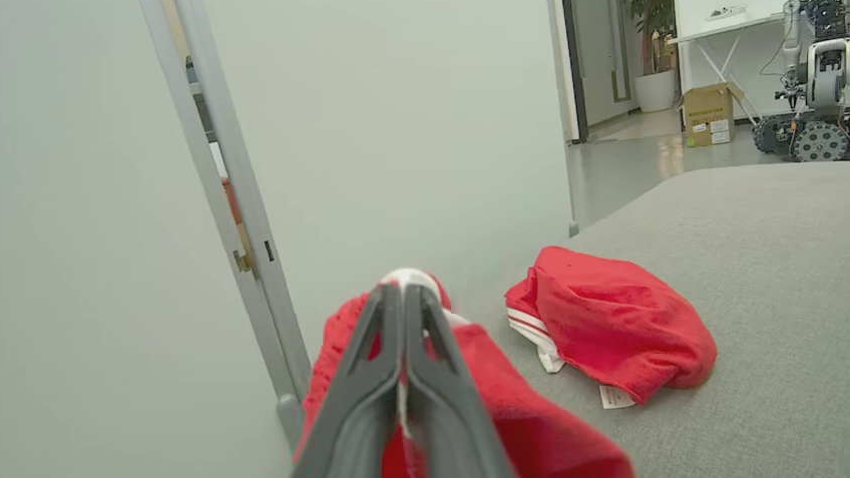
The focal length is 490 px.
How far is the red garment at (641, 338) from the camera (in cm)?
46.9
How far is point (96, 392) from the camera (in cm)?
64.9
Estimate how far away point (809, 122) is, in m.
2.248
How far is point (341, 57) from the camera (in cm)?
86.6
